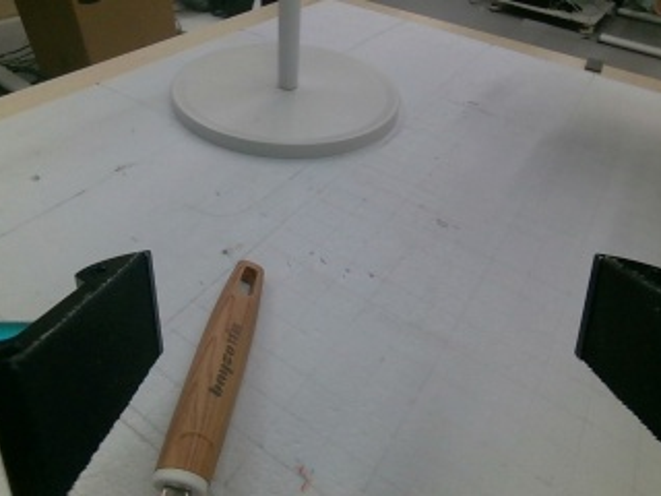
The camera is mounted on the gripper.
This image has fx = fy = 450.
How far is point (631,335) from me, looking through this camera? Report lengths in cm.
Around 8.1 cm
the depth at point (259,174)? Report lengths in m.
Around 0.332 m
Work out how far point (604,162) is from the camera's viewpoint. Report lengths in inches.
Around 15.6 in
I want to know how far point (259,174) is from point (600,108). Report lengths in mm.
Around 380 mm
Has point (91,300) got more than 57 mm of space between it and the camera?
Yep
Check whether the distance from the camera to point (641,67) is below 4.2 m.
Yep
